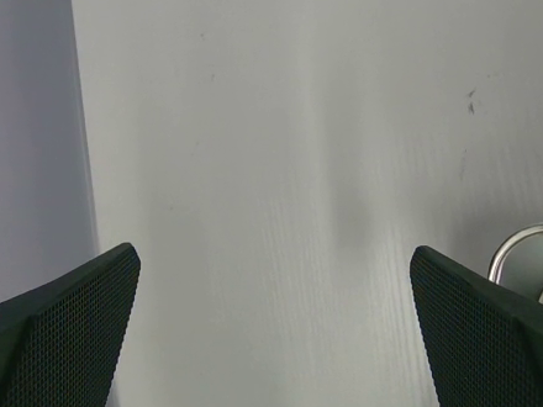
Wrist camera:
[request] Work out how far the surface at column 335, row 301 is from the camera's viewpoint.
[reply] Approximately 31.6 cm.
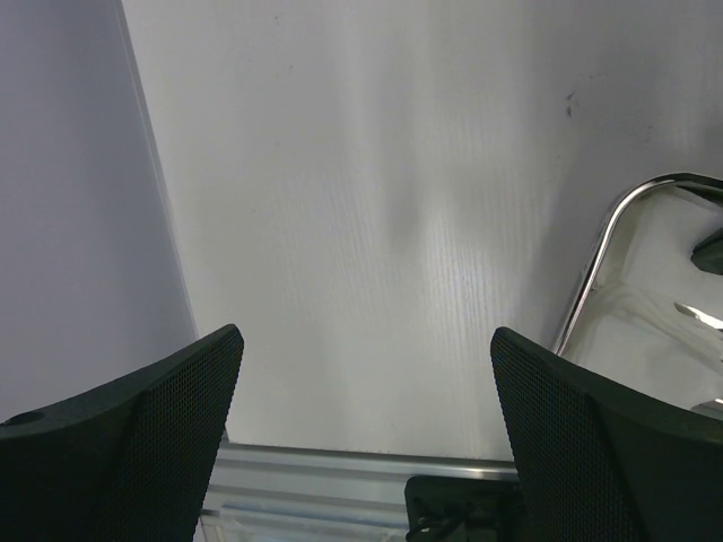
[request] Work out how far the surface at column 311, row 413 is from the camera's viewpoint.
[reply] Approximately 35.8 cm.
